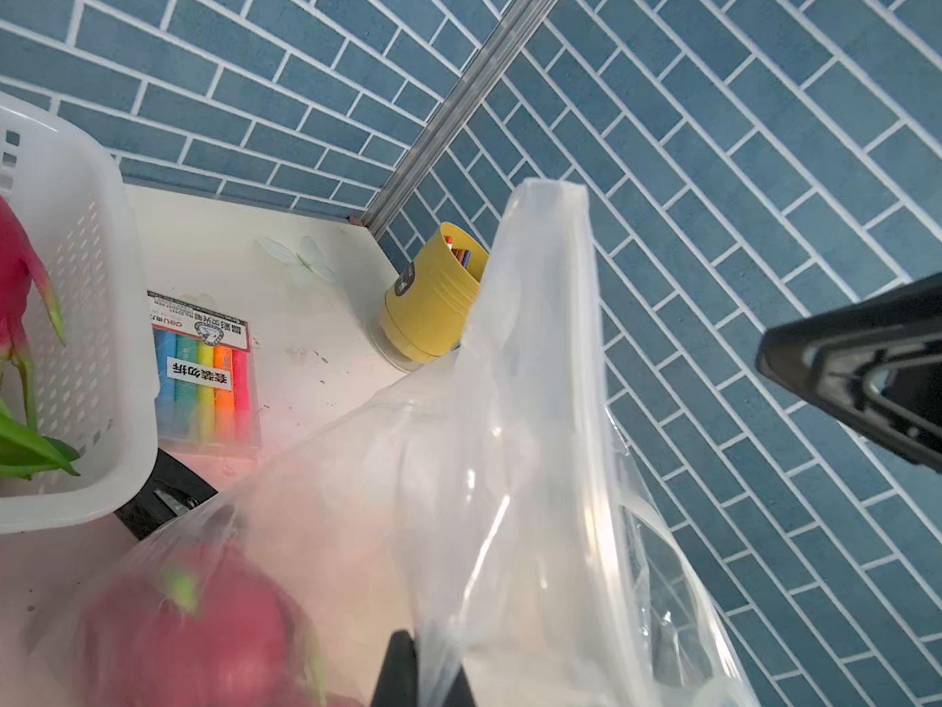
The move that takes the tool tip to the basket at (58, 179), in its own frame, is 24.2 cm to the left, 6.3 cm up and 26.5 cm forward.
